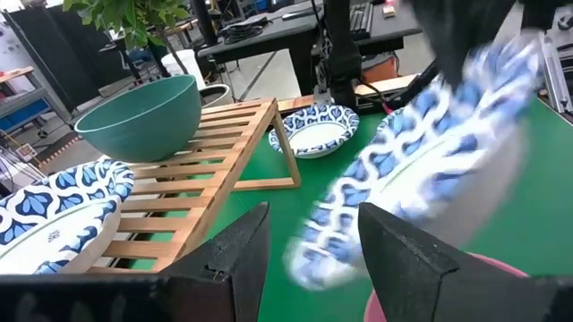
- find the forward offset of the bowl at x=141, y=125 from the fingertips along the approach axis
A) 20.9 cm
B) 33.6 cm
- A
- Test item: indicate whether the bowl at x=141, y=125 is located left or right of the gripper.
A) left
B) right
- A
